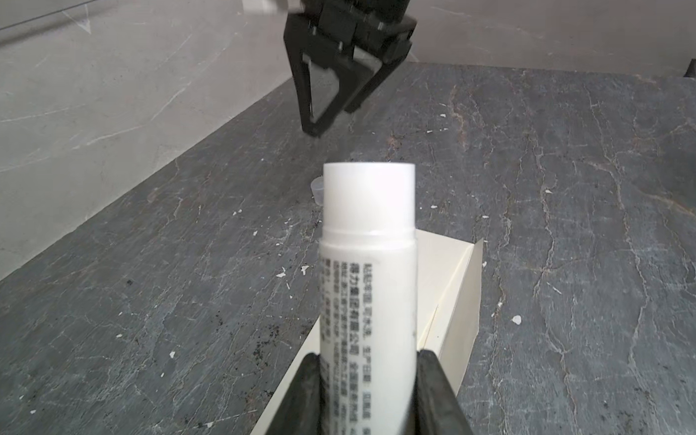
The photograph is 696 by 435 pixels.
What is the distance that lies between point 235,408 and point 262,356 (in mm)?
39

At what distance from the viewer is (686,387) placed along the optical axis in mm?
217

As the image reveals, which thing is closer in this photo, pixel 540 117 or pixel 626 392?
pixel 626 392

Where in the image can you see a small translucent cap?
[316, 189]

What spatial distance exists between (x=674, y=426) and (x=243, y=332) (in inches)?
12.60

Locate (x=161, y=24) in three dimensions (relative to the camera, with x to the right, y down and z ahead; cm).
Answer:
(-29.9, -29.2, 53.3)

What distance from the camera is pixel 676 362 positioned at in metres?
0.226

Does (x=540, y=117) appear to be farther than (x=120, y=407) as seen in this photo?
Yes

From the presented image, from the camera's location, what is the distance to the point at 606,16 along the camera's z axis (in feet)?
1.610

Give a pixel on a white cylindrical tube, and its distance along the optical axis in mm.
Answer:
(366, 266), 75 mm

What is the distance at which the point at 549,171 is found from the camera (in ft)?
1.231

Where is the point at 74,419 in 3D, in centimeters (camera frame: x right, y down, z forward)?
(-22.1, 15.1, 30.1)

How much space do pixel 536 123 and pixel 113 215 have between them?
0.607 metres

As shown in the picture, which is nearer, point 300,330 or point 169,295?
point 300,330

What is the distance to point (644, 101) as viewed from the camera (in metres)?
0.426

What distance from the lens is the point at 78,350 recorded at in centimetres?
34.7

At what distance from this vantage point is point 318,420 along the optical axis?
7.8 centimetres

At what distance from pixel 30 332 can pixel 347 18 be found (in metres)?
0.432

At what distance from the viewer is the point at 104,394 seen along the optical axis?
31.0cm
